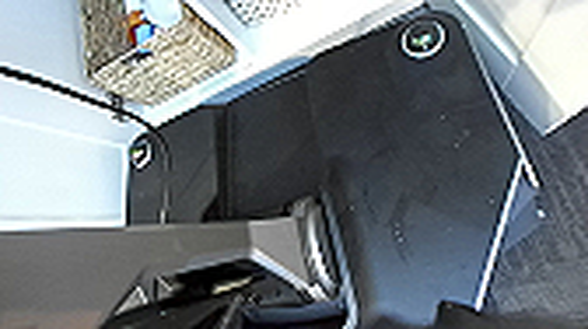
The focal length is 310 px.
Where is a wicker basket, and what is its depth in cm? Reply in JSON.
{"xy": [145, 75], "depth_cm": 74.5}
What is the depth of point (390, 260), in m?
0.380
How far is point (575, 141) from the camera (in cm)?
56.2
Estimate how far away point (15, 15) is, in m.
0.665
